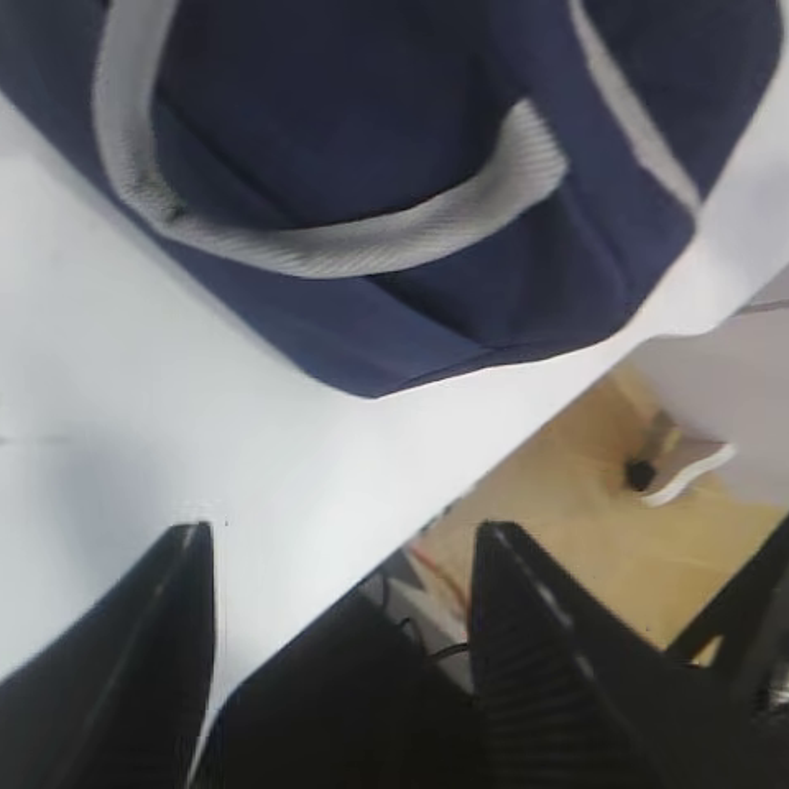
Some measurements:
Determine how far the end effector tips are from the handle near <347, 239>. 12.3 cm
